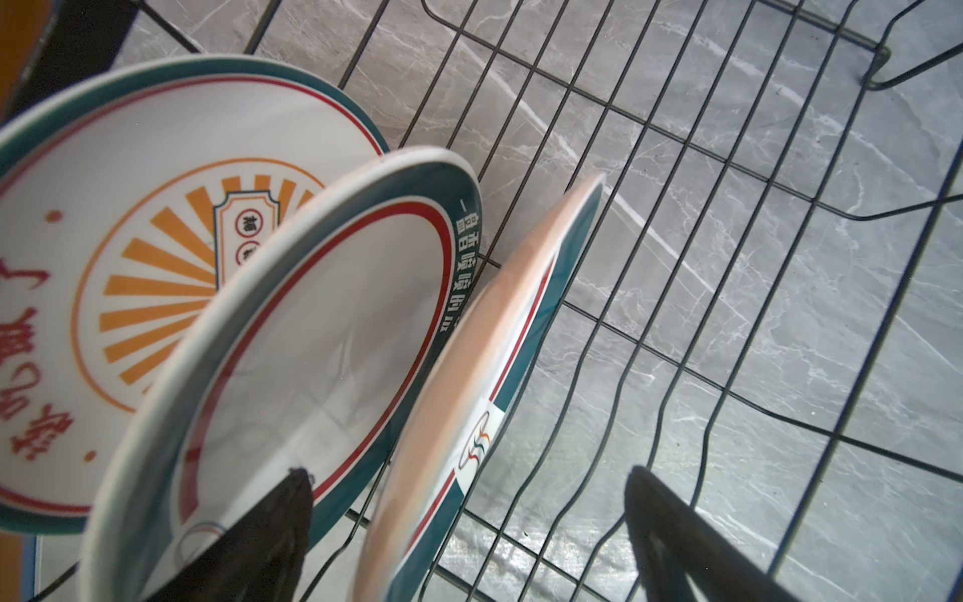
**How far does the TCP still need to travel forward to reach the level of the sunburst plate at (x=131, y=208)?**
4.4 centimetres

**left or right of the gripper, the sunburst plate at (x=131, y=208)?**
left

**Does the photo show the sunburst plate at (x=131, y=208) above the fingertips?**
yes

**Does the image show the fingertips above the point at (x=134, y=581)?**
yes

